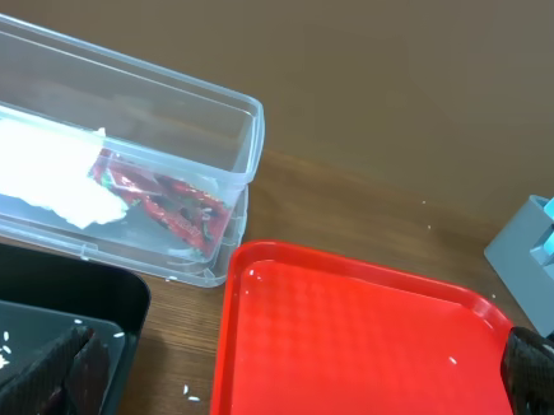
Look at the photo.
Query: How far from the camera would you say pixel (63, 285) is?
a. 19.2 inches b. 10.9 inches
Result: b
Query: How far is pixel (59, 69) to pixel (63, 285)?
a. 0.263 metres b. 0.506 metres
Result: a
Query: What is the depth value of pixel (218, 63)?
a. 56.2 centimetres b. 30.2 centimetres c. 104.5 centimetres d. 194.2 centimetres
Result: a
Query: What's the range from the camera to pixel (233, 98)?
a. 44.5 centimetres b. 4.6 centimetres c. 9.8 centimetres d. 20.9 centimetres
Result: a
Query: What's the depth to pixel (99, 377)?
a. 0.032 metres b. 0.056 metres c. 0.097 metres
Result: c
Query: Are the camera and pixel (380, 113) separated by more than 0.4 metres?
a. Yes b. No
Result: a
